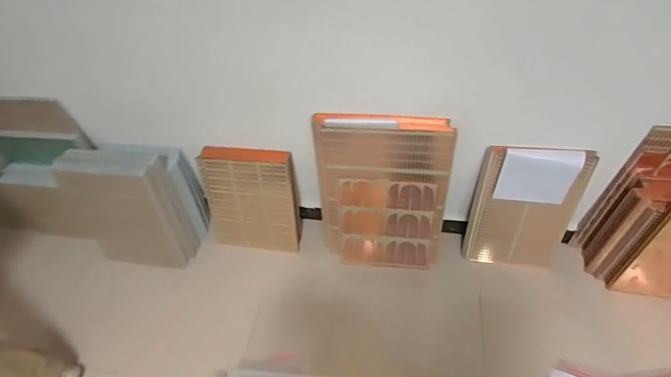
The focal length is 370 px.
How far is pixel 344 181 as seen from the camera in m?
1.276

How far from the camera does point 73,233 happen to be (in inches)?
66.18

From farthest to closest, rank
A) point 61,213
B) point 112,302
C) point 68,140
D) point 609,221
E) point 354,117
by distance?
point 112,302 → point 61,213 → point 68,140 → point 609,221 → point 354,117

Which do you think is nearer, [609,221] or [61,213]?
[609,221]

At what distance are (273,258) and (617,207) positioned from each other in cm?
128.6

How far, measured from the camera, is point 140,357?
6.060 ft

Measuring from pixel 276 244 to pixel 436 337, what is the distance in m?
0.736

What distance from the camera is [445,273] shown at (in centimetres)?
147.2

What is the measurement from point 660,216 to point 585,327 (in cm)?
61.0

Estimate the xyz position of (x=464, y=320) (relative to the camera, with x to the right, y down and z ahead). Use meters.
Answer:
(0.485, 0.494, 1.392)

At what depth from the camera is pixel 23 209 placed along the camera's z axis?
167.4 centimetres

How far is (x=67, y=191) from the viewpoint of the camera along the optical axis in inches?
60.78

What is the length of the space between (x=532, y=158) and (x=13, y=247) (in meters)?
2.081

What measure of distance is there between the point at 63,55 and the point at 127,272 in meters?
0.990

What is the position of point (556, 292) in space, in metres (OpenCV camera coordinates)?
(0.905, 0.426, 1.522)

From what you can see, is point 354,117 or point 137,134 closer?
point 354,117

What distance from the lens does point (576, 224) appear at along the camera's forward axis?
140.0cm

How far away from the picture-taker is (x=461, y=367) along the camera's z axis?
1.332m

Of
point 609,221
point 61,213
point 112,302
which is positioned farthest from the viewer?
point 112,302

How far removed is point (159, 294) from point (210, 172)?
864 mm

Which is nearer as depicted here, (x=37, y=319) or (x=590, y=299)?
(x=590, y=299)

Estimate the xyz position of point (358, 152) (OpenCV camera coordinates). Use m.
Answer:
(0.074, -0.117, 1.184)

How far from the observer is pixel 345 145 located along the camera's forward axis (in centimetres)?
117.4
